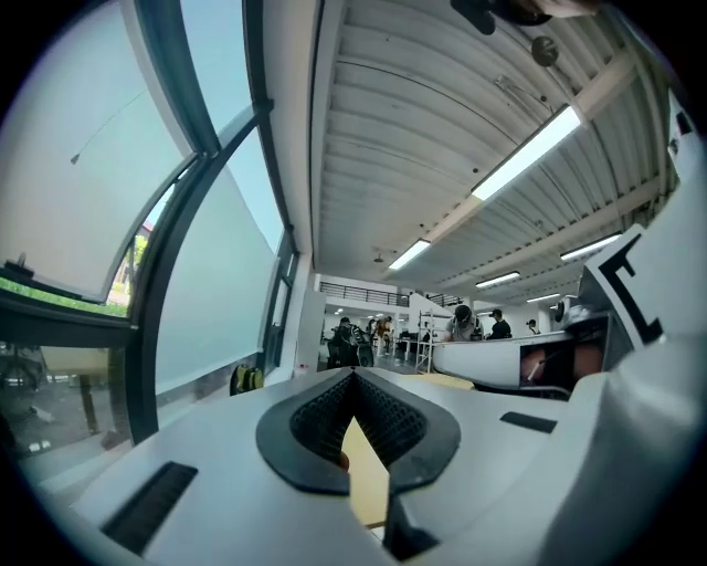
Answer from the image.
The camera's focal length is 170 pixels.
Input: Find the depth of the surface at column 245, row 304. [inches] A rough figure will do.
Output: Approx. 57 in
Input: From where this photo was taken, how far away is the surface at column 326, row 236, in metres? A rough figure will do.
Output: Approx. 3.07 m
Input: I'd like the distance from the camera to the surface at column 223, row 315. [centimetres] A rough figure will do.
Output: Approx. 107 cm
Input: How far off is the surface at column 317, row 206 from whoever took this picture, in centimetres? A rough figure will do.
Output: Approx. 206 cm
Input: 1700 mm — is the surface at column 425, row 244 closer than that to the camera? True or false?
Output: False
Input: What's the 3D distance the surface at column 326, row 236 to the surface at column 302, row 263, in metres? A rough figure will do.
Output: Approx. 0.72 m
